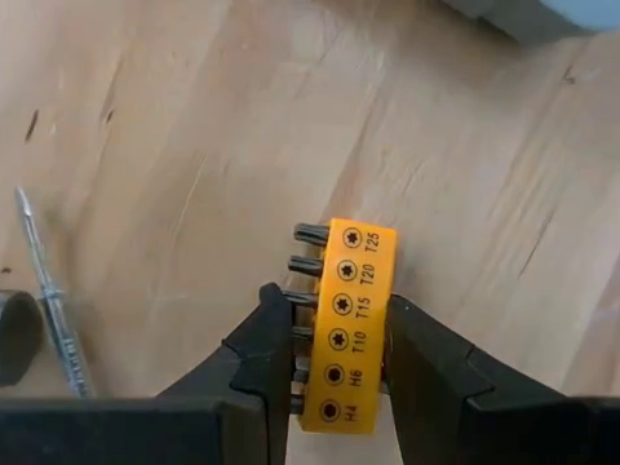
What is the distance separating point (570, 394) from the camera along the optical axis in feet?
0.41

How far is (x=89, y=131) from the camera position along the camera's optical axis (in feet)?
0.32

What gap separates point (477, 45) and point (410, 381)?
0.297 feet

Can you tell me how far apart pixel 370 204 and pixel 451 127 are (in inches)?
1.22

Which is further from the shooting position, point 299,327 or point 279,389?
point 299,327

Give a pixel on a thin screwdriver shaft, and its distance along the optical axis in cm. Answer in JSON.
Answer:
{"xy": [52, 310], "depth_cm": 9.5}

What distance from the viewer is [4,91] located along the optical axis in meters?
0.09

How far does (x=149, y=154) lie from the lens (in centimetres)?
9.9

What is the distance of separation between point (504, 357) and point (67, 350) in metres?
0.12

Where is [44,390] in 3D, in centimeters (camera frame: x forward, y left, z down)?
(9.7, 6.4, 3.8)

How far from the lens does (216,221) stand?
0.338ft

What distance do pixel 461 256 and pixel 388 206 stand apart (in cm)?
2.6

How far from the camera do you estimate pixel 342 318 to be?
0.305 feet

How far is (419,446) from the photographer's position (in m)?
0.07

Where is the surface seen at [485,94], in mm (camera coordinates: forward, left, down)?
(116, -48, -38)

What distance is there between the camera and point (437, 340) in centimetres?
7.7

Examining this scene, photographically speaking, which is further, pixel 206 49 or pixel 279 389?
pixel 206 49

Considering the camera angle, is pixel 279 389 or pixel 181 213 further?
pixel 181 213
